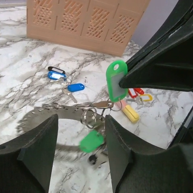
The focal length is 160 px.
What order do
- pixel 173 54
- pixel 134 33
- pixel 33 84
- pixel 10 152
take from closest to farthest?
pixel 10 152 → pixel 173 54 → pixel 33 84 → pixel 134 33

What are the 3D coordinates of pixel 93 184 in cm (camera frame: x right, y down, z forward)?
(-0.6, 15.2, 26.9)

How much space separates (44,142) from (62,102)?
0.272m

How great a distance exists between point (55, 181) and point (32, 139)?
206 mm

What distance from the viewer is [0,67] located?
372 millimetres

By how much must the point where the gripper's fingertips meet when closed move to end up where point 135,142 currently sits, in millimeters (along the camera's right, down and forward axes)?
(35, 3, -65)

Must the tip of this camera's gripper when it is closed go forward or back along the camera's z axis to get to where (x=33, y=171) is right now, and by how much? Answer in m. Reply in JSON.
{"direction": "back", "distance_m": 0.071}

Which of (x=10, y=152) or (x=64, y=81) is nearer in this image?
(x=10, y=152)

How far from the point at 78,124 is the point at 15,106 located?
0.448ft

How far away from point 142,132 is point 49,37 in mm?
390

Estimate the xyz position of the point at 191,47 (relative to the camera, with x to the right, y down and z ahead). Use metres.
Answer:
(0.091, -0.047, 0.155)

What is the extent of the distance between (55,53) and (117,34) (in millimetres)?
205

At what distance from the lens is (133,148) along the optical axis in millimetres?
73

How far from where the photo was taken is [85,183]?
0.873ft

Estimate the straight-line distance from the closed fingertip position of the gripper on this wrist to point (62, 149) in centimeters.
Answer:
17.1

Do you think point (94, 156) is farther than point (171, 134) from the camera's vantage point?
No

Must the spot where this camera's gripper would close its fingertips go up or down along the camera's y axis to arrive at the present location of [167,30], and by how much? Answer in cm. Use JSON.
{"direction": "up", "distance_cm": 8.3}

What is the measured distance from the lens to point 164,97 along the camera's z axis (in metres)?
0.505

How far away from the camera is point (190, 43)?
0.151 metres

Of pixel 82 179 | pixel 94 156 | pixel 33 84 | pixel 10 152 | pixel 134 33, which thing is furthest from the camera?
pixel 134 33

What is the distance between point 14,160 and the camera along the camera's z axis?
0.192 ft

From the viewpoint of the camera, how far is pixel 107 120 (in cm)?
12.6

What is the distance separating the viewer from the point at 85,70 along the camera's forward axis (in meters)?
0.470

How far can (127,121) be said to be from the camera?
38.9 centimetres

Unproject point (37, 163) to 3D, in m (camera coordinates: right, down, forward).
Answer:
(-0.032, 0.037, 0.084)

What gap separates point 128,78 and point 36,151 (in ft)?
0.331
